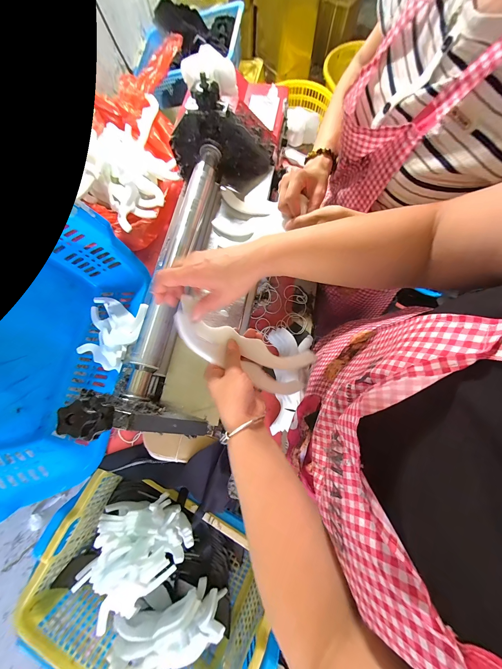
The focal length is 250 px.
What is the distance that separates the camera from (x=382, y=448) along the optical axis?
0.602ft

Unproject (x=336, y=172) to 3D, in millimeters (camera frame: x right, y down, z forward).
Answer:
(149, -282, 434)

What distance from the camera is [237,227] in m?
0.465

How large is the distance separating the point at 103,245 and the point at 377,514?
2.117 ft

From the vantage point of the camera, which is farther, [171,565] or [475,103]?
[171,565]

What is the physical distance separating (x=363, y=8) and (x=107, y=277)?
2614 mm

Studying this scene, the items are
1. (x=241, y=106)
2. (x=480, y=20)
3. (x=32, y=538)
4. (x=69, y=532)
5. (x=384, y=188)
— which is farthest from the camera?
(x=32, y=538)

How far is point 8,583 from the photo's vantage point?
0.691 metres

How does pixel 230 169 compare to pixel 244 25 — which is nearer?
pixel 230 169

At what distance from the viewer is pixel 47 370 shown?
1.884ft

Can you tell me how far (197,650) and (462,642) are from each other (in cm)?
64.7

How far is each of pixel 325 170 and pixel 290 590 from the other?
1.843 ft

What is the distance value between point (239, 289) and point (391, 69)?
14.08 inches

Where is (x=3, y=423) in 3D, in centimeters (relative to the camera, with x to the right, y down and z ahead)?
(-50.7, 18.3, 51.1)

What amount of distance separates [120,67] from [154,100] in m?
0.354

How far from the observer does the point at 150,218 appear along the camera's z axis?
60.1 cm

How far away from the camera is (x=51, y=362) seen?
0.581m

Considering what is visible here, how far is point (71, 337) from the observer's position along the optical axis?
617mm

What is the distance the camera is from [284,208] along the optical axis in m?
0.411

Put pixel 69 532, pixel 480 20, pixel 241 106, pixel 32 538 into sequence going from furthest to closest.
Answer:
1. pixel 32 538
2. pixel 69 532
3. pixel 241 106
4. pixel 480 20

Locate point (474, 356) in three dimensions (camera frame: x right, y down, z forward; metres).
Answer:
(0.133, 0.013, 0.149)

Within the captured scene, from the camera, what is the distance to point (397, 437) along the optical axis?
17.6cm

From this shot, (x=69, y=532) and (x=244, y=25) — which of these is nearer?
(x=69, y=532)
